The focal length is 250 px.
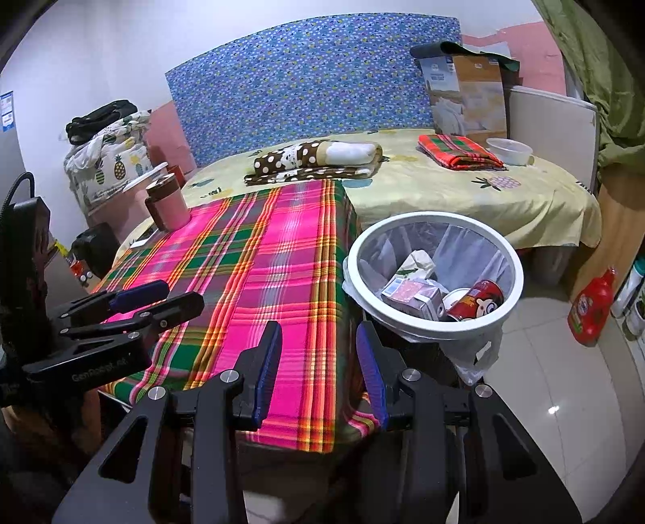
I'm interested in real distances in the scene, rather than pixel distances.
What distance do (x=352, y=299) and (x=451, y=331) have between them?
0.438 feet

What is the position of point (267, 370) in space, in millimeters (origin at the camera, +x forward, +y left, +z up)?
(87, 18, -39)

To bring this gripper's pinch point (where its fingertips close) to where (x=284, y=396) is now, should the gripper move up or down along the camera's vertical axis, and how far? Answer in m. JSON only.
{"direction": "down", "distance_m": 0.076}

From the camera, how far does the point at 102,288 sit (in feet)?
1.37

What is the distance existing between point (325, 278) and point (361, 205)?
14.92 inches

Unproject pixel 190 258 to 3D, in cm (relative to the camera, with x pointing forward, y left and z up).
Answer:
(42.7, 23.4, 1.8)

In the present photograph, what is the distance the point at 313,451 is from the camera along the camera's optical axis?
0.517ft

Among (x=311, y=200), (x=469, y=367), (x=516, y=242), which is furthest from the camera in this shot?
(x=516, y=242)

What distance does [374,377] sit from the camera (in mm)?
86

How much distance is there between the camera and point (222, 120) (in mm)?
1335

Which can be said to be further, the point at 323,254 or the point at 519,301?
the point at 519,301

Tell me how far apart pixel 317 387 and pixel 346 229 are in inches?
12.19

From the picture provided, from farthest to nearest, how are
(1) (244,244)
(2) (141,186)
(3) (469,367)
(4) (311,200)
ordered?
(2) (141,186), (4) (311,200), (1) (244,244), (3) (469,367)

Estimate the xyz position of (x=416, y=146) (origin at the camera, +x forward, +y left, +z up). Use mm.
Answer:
(1016, -483, 580)

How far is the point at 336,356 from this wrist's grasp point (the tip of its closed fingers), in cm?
10.8

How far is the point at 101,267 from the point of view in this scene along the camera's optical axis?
0.94 metres

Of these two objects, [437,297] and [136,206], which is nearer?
[437,297]

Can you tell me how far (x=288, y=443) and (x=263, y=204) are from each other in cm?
48.8

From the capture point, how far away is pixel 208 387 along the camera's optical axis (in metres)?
0.07

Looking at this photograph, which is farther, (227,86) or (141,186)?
(227,86)

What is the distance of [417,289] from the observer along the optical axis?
257 millimetres

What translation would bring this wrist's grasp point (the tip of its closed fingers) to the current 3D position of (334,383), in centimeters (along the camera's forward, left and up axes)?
(7.4, -1.6, -6.5)

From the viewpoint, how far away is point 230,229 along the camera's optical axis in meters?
0.48

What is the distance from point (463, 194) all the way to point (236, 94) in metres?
1.42

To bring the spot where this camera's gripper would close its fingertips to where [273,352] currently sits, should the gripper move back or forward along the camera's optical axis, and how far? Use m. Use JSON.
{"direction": "back", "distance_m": 0.029}

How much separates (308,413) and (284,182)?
2.739 feet

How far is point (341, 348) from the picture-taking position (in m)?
0.24
